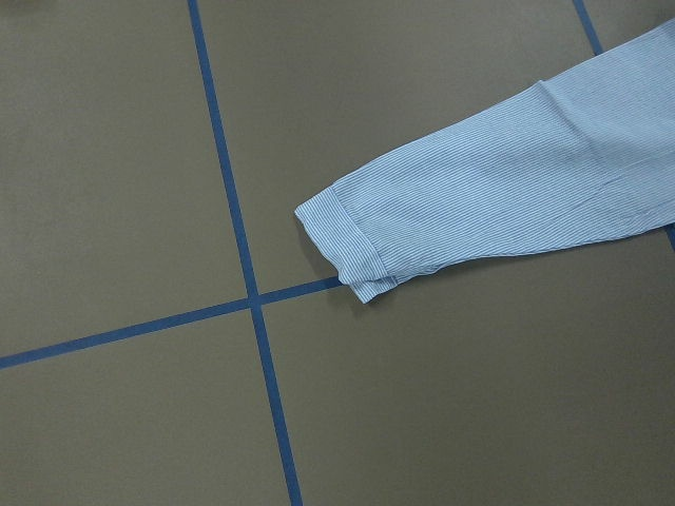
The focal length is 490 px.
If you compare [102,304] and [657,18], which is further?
[657,18]

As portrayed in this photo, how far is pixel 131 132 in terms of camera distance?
0.498 meters

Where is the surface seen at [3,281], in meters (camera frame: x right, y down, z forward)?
(-0.319, 0.025, 0.466)

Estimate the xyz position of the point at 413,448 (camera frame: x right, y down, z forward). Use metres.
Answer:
(0.066, 0.168, 0.428)

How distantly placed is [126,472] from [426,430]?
26.6cm

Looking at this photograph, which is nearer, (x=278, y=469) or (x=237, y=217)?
(x=278, y=469)

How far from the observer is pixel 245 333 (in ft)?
1.483

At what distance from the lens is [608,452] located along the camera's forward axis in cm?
42.4

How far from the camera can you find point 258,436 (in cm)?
43.2

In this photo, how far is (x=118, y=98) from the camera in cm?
50.6

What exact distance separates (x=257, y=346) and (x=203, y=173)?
0.589 ft

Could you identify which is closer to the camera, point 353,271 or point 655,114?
point 353,271

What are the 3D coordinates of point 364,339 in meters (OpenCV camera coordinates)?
(0.024, 0.077, 0.449)

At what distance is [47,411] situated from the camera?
44.0 cm

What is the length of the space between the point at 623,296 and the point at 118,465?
48.0 centimetres

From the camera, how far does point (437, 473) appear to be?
16.67 inches

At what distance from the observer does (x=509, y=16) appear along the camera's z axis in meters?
0.518

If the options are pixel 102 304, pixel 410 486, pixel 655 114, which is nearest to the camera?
pixel 410 486

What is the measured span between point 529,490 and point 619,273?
213 mm

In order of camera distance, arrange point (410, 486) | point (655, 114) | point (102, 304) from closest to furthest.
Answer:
point (410, 486), point (102, 304), point (655, 114)

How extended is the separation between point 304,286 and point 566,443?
270 mm

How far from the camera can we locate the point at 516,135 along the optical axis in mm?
485

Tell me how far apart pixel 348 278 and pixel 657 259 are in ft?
0.957
